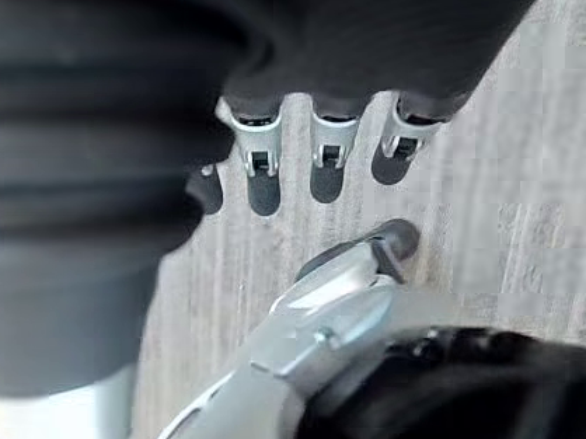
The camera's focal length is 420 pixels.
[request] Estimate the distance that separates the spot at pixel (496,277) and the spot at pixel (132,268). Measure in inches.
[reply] 22.6
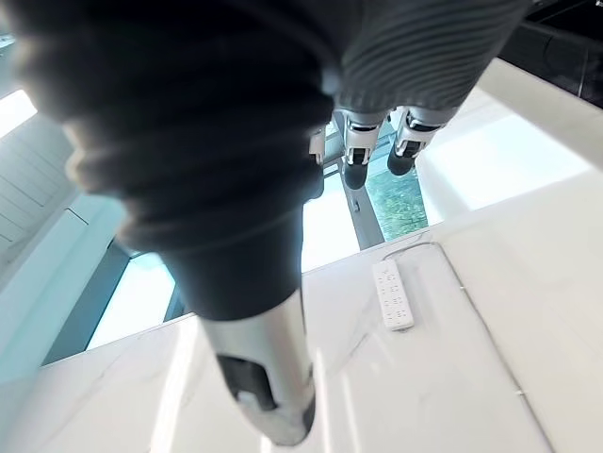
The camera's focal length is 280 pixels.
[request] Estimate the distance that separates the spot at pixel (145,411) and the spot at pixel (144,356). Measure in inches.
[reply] 8.7
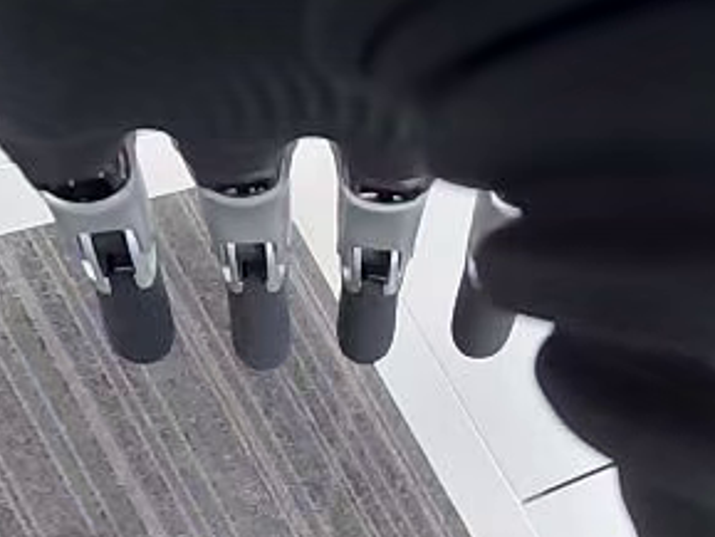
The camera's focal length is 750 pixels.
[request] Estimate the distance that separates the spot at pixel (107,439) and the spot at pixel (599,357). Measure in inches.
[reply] 25.0
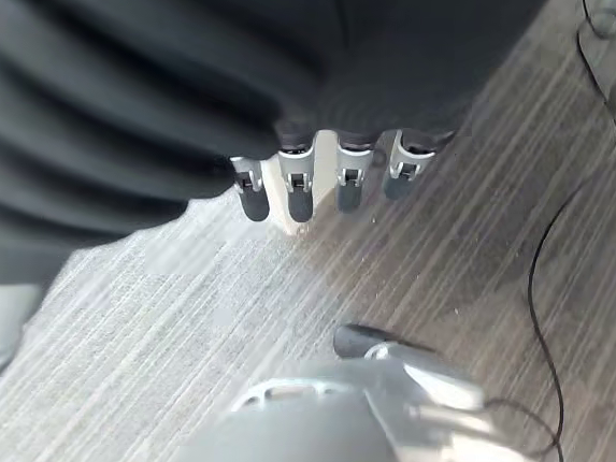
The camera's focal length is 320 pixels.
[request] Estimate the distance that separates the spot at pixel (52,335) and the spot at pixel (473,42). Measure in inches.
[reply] 29.5
